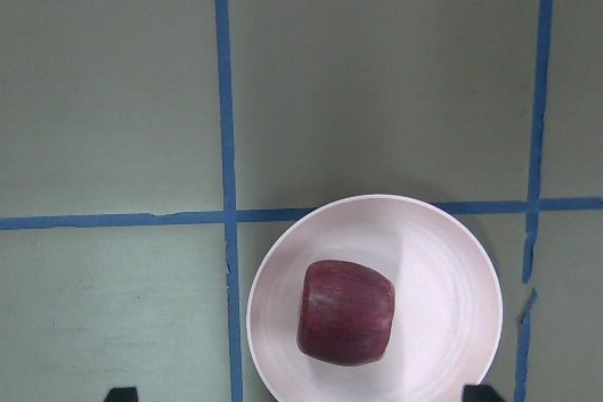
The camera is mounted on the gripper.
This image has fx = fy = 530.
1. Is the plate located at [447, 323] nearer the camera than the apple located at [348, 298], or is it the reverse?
apple
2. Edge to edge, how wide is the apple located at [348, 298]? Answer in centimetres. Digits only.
6.2
